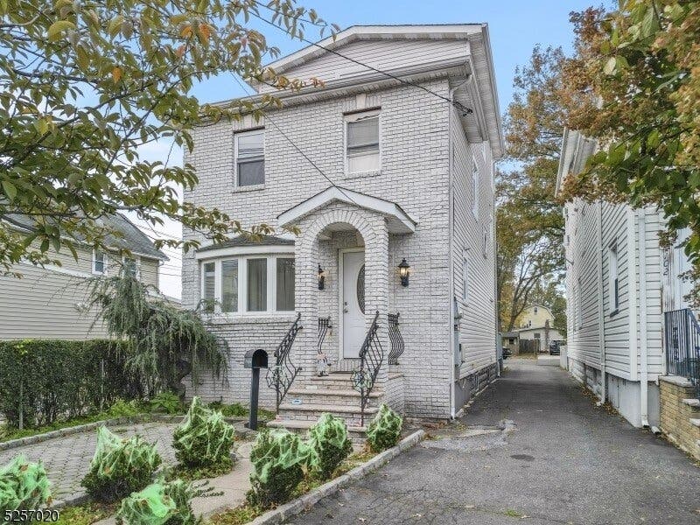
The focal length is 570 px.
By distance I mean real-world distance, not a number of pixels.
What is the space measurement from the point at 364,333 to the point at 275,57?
6455mm

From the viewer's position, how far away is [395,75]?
1038 centimetres

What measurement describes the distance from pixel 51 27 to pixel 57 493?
4572 millimetres

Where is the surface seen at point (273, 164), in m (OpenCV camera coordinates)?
(-1.56, -2.01, 11.57)

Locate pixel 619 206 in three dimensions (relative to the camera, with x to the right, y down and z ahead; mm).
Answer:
(4852, -1014, 10195)

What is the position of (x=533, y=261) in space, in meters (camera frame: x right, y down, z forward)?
(10.45, -0.07, 32.34)

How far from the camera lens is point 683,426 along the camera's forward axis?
742cm

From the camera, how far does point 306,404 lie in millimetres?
9086

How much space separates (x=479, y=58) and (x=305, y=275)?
19.5 ft

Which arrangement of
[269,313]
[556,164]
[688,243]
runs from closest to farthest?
[688,243] < [269,313] < [556,164]

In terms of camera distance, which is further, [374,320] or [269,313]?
[269,313]

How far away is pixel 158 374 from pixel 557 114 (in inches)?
705

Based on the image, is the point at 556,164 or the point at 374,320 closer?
the point at 374,320

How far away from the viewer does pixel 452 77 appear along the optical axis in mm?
10234

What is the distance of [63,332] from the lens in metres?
18.7

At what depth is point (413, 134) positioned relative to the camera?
10461 millimetres

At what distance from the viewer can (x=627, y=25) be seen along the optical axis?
3705 millimetres

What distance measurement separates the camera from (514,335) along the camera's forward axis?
179 ft

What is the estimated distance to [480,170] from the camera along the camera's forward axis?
631 inches

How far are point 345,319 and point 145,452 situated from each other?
576cm

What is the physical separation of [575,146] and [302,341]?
10001 mm

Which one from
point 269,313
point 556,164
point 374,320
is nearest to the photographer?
point 374,320
